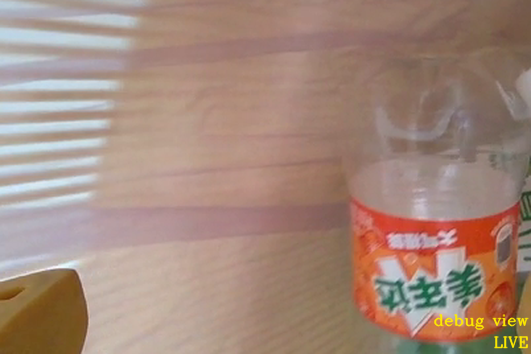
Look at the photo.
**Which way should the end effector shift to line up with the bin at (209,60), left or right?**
left

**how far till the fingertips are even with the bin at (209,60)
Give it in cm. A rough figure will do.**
about 6cm

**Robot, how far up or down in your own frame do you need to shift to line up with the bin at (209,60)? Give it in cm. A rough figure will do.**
up by 2cm

